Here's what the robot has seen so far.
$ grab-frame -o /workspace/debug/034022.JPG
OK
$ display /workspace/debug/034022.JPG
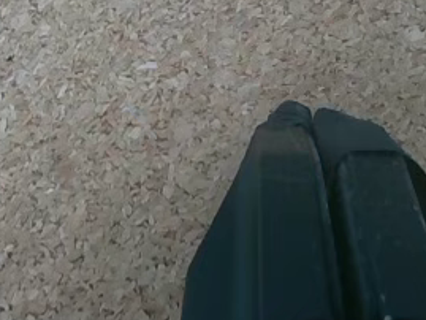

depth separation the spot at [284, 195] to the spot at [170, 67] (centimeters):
4.3
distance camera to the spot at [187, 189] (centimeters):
10.6
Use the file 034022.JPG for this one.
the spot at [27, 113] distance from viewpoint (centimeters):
11.5
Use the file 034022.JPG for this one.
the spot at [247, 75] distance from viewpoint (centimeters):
11.2
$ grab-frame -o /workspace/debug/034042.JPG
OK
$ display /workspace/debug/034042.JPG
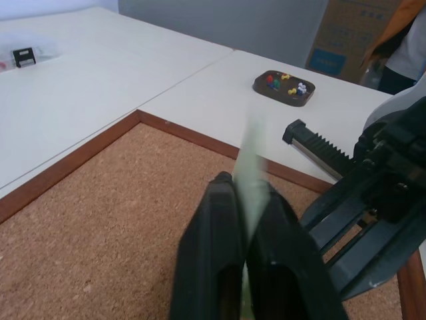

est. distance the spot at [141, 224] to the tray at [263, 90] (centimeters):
27.7
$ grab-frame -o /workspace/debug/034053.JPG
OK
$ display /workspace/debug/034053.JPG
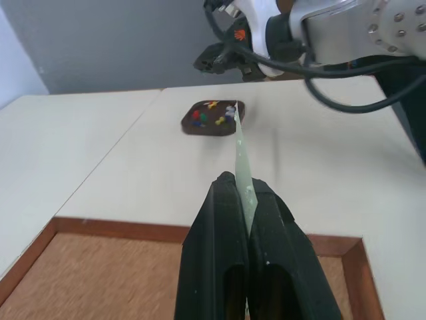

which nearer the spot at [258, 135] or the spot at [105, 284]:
spot at [105, 284]
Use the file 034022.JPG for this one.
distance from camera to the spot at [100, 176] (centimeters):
10.9
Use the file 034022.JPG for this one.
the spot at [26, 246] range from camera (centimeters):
10.7
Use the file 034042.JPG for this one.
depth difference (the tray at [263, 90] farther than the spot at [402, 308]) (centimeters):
22.2
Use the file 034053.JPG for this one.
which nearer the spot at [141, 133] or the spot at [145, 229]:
spot at [145, 229]
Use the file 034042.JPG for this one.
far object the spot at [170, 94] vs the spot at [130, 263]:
spot at [170, 94]
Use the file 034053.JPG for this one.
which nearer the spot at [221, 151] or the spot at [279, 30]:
spot at [279, 30]
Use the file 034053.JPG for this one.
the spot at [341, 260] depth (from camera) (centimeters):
23.5
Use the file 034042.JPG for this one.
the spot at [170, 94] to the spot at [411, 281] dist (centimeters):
30.8
